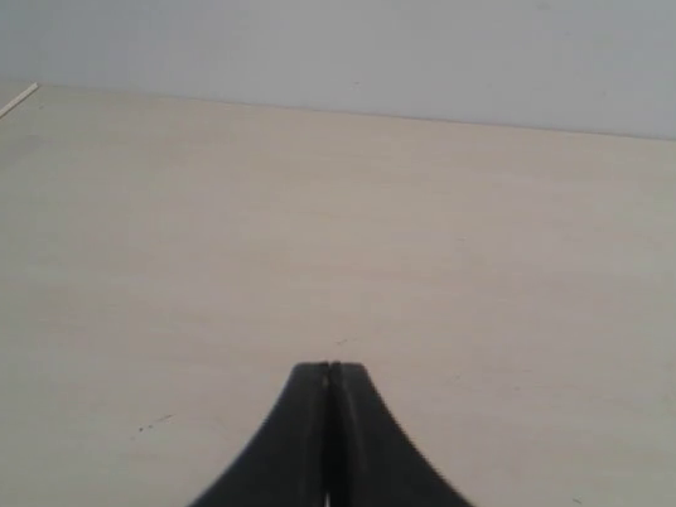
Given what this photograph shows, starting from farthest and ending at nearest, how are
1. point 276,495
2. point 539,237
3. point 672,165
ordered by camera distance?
point 672,165
point 539,237
point 276,495

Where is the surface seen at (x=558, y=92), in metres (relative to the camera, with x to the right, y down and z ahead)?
(0.220, -0.161, 0.627)

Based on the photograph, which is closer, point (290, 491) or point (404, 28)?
point (290, 491)

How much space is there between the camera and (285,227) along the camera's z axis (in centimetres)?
47.7

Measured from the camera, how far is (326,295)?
1.359 ft

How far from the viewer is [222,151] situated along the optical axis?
0.575 meters

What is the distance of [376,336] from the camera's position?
1.259ft

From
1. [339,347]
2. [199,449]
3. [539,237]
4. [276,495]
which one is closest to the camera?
[276,495]

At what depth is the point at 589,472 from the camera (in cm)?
31.2

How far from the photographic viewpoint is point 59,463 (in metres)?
0.303

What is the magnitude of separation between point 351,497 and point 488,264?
1.281ft

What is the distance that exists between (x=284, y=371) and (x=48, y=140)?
369 millimetres

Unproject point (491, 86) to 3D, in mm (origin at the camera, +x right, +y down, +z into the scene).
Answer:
(155, -169, 631)

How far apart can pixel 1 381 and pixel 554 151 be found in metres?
0.499

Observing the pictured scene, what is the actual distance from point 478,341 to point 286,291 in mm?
128

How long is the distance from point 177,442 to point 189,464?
1.5 centimetres

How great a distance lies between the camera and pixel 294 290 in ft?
1.367

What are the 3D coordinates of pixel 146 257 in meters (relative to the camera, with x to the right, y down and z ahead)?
(-0.136, 0.003, 0.439)

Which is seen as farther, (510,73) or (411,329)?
(510,73)

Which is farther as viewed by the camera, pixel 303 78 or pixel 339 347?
pixel 303 78

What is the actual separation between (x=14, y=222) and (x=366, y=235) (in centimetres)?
26.6

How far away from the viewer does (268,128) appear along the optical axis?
2.038 ft

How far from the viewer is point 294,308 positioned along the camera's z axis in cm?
40.2
